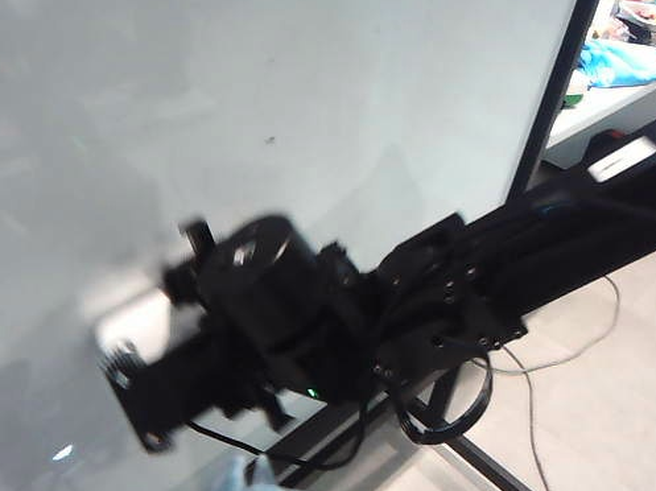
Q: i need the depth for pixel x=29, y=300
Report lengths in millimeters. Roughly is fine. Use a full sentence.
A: The range from the camera to pixel x=29, y=300 is 403 millimetres.
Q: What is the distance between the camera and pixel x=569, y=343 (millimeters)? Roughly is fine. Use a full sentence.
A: Measured from the camera, pixel x=569, y=343 is 1767 millimetres away.
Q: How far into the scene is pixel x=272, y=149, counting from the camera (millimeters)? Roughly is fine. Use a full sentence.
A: Relative to the camera, pixel x=272, y=149 sits at a depth of 507 millimetres.
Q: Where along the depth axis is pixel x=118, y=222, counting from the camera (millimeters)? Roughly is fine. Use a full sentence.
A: Along the camera's viewing axis, pixel x=118, y=222 is 424 millimetres out.
